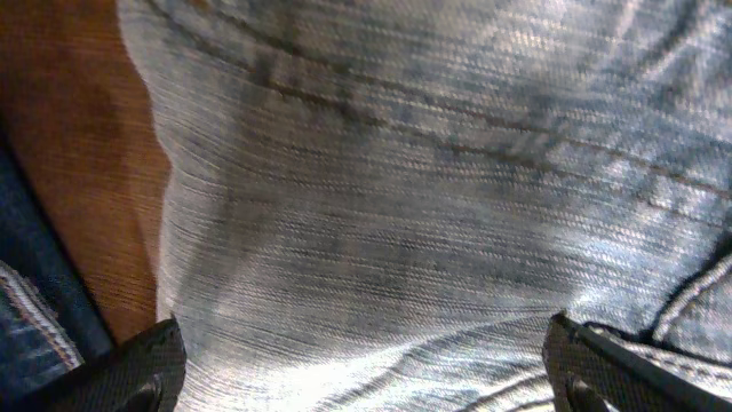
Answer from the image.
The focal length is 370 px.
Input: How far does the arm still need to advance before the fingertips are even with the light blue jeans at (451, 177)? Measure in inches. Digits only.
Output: 1.5
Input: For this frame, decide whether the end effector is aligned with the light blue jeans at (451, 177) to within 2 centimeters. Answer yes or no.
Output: no
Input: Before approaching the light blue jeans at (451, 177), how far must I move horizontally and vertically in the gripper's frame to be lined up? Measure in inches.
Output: right: 1.1, up: 1.2
